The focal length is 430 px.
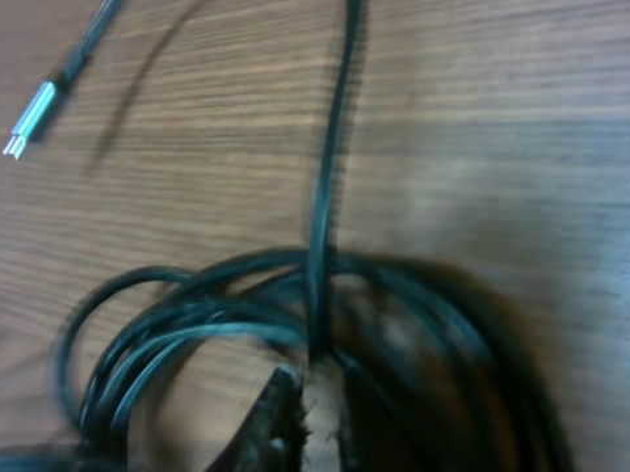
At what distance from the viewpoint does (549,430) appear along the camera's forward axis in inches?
3.69

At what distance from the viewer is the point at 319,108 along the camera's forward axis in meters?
0.134

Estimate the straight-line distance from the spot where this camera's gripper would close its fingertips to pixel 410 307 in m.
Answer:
0.031

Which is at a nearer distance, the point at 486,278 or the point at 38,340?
the point at 486,278

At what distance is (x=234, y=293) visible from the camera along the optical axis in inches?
5.14

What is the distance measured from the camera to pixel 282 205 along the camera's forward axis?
13.4cm

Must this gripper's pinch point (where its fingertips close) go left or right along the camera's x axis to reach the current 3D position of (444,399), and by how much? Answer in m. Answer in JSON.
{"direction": "right", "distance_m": 0.029}

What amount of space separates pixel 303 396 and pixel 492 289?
56 mm

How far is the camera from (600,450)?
89 mm

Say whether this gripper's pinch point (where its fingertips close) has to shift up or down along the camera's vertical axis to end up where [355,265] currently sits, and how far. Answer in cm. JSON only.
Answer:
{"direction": "up", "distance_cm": 2.6}

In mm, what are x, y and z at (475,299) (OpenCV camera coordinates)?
(40, 16, 105)

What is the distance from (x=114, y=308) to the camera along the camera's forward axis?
15.9 centimetres

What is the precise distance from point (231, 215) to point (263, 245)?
1.7 centimetres

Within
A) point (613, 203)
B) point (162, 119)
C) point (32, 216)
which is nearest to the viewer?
point (613, 203)

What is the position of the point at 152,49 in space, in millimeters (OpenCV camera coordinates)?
(-66, -76, 174)

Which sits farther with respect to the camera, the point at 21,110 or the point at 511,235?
the point at 21,110

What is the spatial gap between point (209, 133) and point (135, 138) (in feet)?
0.121

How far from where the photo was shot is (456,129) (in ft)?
0.374

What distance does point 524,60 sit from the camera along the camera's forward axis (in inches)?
4.29

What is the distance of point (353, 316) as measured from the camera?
0.378 feet

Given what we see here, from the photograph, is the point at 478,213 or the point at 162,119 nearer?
the point at 478,213

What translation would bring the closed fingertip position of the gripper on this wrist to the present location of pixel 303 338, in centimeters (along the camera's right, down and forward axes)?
(-0.5, -0.6, 2.1)

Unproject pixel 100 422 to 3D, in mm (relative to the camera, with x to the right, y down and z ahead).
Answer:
(-68, 59, 136)

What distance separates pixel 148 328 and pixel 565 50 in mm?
141

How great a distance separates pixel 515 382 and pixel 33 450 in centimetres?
17.7

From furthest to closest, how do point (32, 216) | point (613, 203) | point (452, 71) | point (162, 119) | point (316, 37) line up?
point (32, 216) → point (162, 119) → point (316, 37) → point (452, 71) → point (613, 203)
